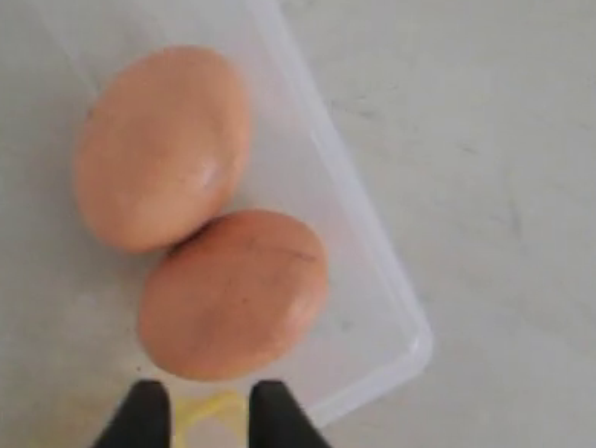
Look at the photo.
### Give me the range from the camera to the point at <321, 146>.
~0.236 m

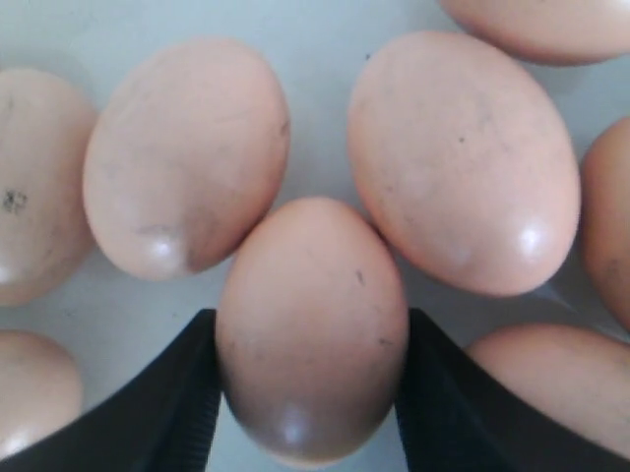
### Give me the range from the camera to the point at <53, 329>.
~0.154 m

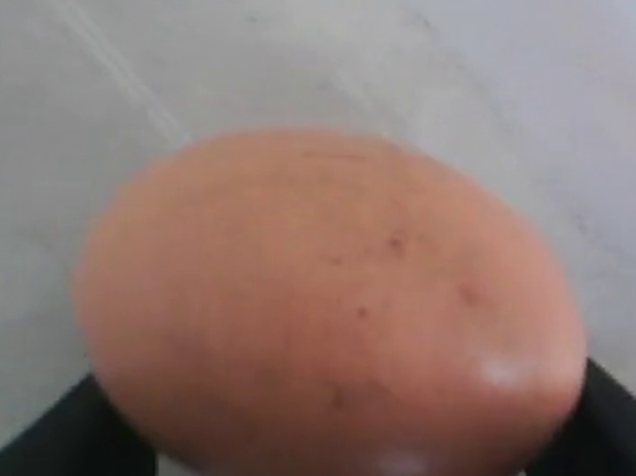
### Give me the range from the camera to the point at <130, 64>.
~0.123 m

